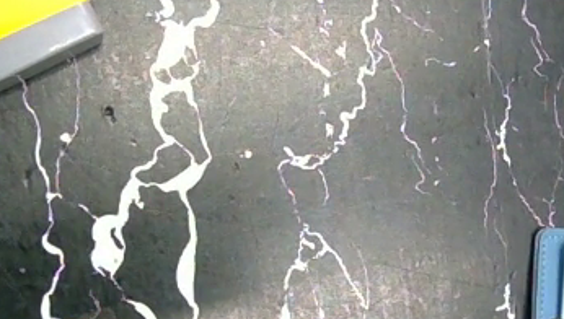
Depth of pixel x=209, y=194 from the viewer? Use centimeters. Reply in plain English.
Along the camera's viewing axis, pixel x=209, y=194 is 25.2 cm out.
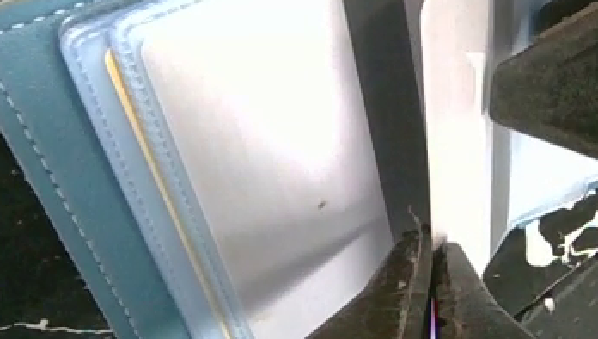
Depth of the card holder @ x=19, y=83 from the viewer? Use centimeters. Reply in plain English.
Along the camera's viewing axis, the card holder @ x=19, y=83 is 12.9 cm out.
